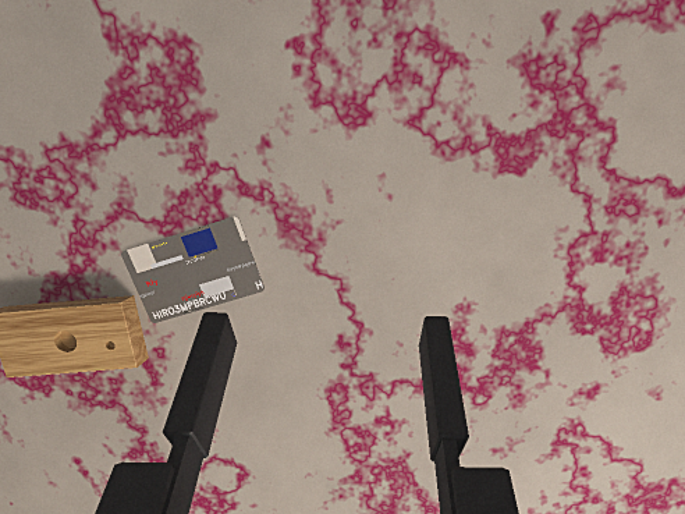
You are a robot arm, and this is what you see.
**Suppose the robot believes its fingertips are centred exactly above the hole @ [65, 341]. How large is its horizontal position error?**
203 millimetres

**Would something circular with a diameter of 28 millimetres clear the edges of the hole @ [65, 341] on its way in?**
no

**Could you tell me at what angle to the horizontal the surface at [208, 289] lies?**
0°

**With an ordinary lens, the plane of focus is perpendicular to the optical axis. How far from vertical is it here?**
78°

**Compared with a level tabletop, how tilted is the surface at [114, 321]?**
0°

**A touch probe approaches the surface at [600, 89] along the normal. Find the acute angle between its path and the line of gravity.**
0°

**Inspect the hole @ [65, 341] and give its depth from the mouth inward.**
6 millimetres

